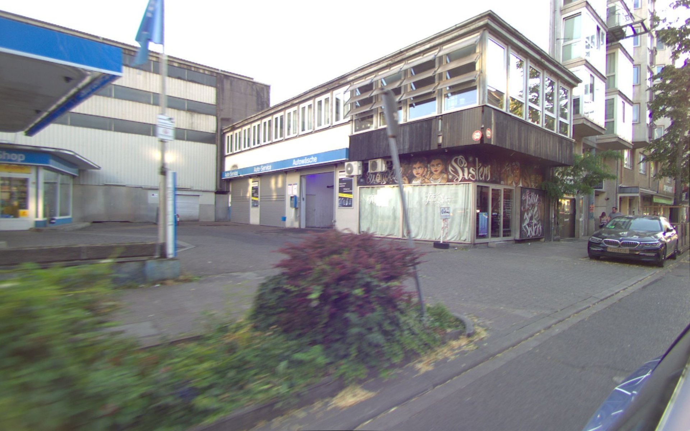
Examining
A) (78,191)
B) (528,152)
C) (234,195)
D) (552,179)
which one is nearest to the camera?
(528,152)

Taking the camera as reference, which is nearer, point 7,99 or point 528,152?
point 7,99

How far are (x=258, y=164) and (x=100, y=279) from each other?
17422 millimetres

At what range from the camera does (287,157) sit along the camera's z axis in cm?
2037

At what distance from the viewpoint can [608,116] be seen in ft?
71.9

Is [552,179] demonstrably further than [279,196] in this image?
No

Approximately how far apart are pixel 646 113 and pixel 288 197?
2638 cm

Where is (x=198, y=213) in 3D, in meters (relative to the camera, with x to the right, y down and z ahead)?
(-10.55, 0.19, 26.45)

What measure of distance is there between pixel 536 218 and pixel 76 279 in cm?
1654

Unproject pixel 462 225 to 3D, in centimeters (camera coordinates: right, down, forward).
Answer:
(461, 52, 1346)

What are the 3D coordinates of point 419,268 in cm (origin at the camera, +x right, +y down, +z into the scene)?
(186, 129, 834)

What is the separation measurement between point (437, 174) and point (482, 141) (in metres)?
2.57

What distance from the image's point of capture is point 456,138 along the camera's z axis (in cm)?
1185

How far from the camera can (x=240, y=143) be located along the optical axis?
25.1m

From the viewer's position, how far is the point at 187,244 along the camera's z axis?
10.6 m

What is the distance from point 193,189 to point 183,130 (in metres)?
4.14

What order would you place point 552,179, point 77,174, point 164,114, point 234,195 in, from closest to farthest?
point 164,114 → point 552,179 → point 77,174 → point 234,195

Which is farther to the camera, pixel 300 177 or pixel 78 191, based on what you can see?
pixel 78 191

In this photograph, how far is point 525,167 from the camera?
15496mm

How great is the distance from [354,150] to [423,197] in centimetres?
372

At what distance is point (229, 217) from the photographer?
27927mm

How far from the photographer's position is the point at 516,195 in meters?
15.2

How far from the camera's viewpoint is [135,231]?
16.5 meters
